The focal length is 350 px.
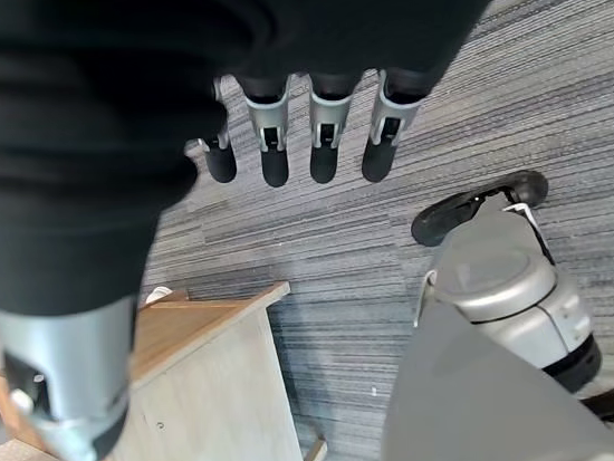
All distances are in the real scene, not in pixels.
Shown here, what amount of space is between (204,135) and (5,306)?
0.158ft

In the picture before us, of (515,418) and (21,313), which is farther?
(515,418)

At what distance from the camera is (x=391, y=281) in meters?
0.671

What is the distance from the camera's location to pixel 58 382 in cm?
6.9

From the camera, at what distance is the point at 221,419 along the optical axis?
55.0cm

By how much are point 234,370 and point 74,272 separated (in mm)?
586

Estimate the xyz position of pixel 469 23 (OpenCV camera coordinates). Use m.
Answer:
(0.034, -0.044, 0.080)

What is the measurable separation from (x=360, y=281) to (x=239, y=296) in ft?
1.055

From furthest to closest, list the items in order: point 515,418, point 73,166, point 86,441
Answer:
point 515,418, point 86,441, point 73,166

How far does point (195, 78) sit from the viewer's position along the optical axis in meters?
0.059

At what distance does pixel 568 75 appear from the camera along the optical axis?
501 millimetres

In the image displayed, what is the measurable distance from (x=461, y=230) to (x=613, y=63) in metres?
0.377

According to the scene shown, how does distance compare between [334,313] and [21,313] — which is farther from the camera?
[334,313]

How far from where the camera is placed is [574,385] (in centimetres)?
20.3

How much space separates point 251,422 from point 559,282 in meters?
0.567

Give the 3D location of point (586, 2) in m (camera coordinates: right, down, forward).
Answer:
(0.352, -0.288, 0.478)

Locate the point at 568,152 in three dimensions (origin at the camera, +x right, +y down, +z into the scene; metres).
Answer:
(0.356, -0.107, 0.519)

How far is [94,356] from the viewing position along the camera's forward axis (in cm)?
7.0

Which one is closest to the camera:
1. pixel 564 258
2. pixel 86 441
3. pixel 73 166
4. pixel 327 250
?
pixel 73 166

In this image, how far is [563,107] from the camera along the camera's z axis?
511 mm

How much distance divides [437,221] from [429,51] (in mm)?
525

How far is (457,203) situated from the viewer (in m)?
0.561

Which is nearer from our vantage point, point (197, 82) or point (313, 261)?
point (197, 82)
